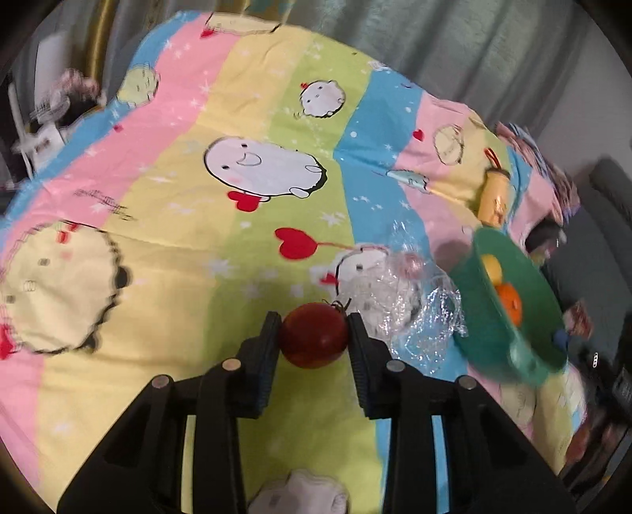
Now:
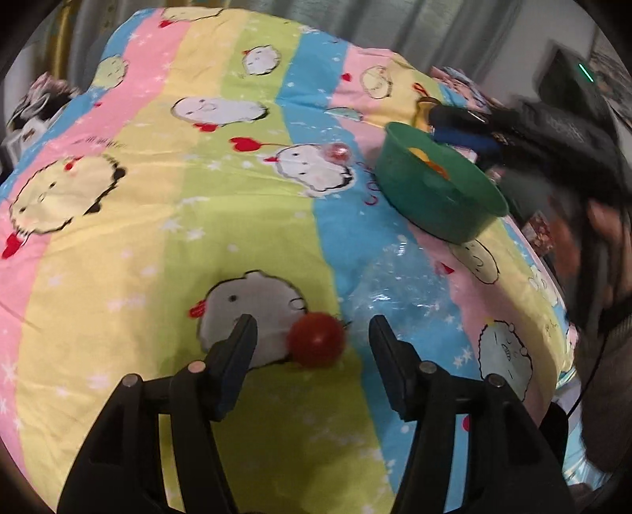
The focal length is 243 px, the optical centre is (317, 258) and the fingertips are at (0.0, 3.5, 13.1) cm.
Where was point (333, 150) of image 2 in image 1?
[405, 266]
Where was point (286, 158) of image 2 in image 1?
[348, 277]
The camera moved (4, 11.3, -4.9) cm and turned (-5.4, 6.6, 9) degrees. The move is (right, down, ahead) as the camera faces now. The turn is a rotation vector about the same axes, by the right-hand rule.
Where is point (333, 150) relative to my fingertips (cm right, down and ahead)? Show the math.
Match in image 1: (405, 266)
Lens distortion: too large to triangulate
Depth by eye ≈ 29.4 cm
Right of the camera ≈ 2.1 cm
Down from the camera ≈ -14.0 cm
Offset = (right, down, depth) - fingertips = (2.1, -14.0, 29.4) - (0.0, 3.5, 13.1) = (2.1, -17.5, 16.3) cm
Between the fingers? no
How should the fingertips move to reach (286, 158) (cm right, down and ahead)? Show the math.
Match in image 1: (348, 277)
Lens distortion: too large to triangulate
Depth by eye ≈ 27.2 cm
Right of the camera ≈ -3.7 cm
Down from the camera ≈ -12.0 cm
Offset = (right, down, depth) - fingertips = (-3.7, -12.0, 27.2) - (0.0, 3.5, 13.1) = (-3.7, -15.5, 14.1) cm
Between the fingers? no
